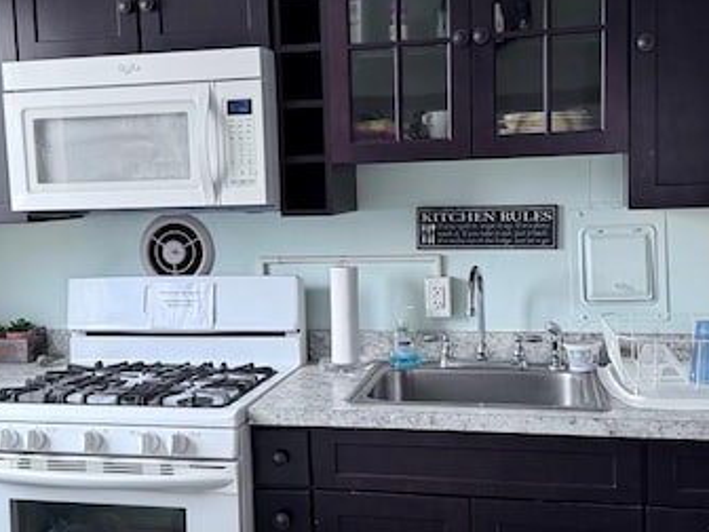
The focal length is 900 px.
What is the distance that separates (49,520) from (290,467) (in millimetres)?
670

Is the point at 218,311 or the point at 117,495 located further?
the point at 218,311

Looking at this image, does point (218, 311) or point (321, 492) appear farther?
point (218, 311)

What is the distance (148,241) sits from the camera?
2.92 metres

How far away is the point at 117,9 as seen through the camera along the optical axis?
255 cm

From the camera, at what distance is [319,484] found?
86.5 inches

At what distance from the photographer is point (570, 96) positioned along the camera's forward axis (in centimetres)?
233

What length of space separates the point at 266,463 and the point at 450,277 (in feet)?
2.82

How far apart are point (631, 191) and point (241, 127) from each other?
1.03 metres

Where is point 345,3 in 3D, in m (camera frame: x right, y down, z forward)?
(-0.03, -0.70, 2.41)

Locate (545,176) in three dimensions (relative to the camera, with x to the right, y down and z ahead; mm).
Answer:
(557, -263, 2659)

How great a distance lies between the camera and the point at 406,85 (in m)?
2.41

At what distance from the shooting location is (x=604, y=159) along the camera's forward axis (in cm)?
262

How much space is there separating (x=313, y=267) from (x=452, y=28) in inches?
34.6

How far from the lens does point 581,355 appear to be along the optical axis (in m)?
2.52

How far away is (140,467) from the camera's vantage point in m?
2.18

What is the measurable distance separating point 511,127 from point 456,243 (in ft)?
1.56

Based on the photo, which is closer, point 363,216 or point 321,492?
point 321,492

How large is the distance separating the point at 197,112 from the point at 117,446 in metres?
0.90

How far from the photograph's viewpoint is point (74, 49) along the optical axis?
8.51 feet

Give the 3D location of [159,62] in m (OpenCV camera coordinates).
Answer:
(-0.53, -0.56, 2.44)
